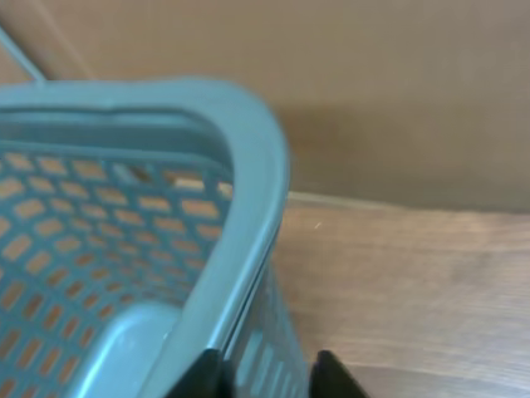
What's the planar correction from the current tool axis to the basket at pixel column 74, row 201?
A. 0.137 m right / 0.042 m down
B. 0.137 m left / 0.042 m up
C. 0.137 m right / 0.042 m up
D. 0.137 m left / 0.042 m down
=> D
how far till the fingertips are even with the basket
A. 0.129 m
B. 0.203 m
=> B
